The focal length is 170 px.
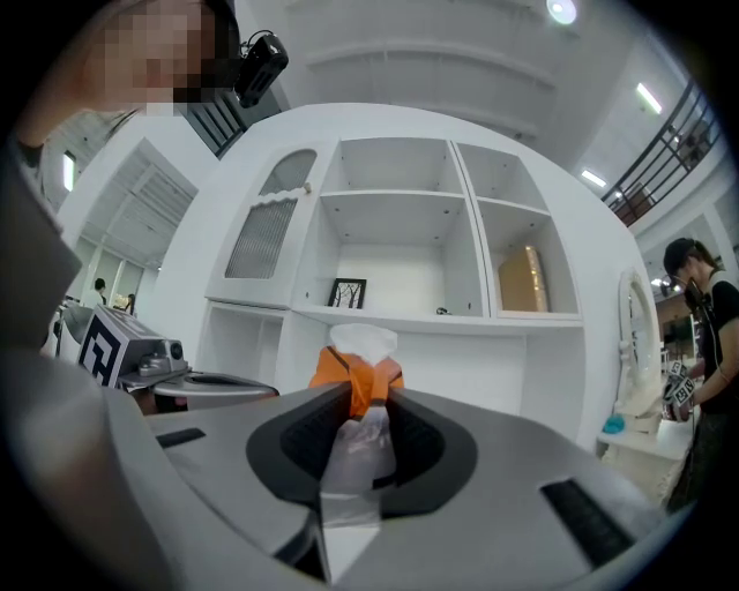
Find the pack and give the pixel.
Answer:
(358, 372)

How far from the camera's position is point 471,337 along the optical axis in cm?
49.0

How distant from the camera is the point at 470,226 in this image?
352 mm

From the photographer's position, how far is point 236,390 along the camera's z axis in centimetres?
11.3

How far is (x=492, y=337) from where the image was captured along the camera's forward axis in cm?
48.0

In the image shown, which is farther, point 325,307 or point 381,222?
point 381,222

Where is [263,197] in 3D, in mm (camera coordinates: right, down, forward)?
(-326, -297, 449)

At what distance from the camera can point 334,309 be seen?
347mm

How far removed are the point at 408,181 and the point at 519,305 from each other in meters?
0.620

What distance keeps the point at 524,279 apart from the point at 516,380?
31.9cm

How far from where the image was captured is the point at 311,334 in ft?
1.426

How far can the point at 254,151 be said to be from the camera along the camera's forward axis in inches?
43.24

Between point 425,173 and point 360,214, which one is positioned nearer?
point 360,214

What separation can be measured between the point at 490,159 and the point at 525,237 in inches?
12.50

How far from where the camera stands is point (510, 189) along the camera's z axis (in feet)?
1.664

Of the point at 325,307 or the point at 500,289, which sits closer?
the point at 325,307

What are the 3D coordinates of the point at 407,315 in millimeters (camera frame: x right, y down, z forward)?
(70, 40, 318)

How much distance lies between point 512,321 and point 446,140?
601mm
